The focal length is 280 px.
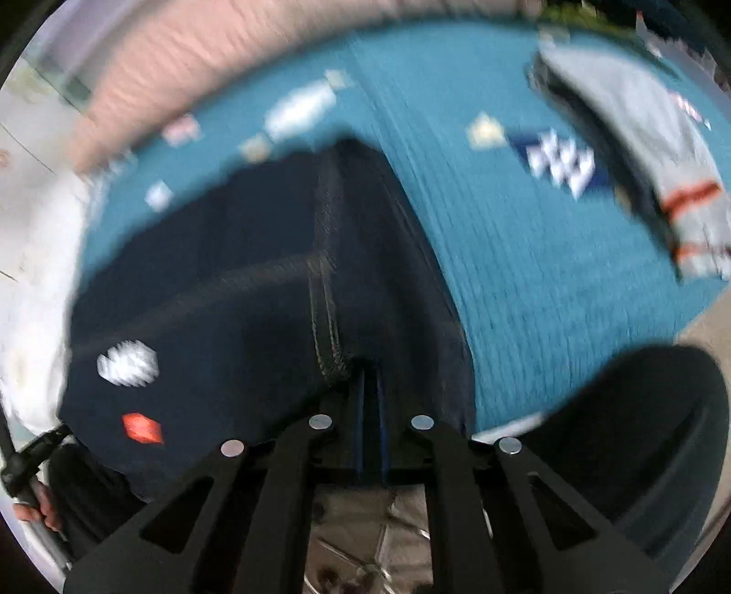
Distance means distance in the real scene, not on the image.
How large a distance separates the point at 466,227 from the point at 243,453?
18.7 cm

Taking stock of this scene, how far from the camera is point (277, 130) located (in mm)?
282

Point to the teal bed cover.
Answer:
(526, 256)

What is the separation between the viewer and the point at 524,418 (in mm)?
155

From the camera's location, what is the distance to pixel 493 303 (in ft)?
0.576

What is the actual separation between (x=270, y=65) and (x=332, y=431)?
1.689ft

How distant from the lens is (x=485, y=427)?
15.8 centimetres

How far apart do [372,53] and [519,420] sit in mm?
477

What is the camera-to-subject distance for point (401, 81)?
261 mm

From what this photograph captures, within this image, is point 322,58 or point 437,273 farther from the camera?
point 322,58

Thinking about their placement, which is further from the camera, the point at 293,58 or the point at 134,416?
the point at 293,58

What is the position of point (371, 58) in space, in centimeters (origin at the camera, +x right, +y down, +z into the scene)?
(1.0, -34.1, 30.0)

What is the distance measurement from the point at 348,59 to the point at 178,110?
12.09 inches

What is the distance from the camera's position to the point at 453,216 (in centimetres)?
19.2

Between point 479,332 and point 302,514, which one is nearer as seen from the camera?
point 302,514

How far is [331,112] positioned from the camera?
10.54 inches

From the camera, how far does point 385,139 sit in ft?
0.753

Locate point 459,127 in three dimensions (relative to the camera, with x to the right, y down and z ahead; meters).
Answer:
(0.087, -0.156, 0.218)
